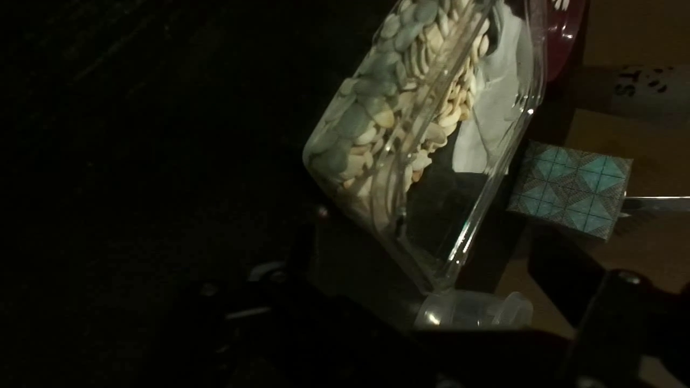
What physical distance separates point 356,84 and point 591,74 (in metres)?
0.530

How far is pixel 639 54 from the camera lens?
27.67 inches

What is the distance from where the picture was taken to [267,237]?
0.646 ft

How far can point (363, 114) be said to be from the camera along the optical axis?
0.629 ft

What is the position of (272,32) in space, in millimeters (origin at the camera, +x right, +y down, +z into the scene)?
(-31, -69, 166)

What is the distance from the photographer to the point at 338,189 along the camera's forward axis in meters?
0.198

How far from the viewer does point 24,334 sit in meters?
0.124

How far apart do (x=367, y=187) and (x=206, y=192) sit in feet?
0.249

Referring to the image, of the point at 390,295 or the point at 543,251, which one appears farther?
the point at 390,295

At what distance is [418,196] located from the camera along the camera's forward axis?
279 mm

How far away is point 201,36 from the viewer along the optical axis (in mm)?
142

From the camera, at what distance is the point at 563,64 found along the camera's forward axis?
51.0cm

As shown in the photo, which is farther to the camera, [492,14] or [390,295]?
[390,295]

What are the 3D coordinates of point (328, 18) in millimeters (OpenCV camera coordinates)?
(-9, -85, 189)

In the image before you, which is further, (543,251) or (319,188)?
(319,188)

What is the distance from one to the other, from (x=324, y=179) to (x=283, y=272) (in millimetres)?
87

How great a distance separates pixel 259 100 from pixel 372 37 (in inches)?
3.37
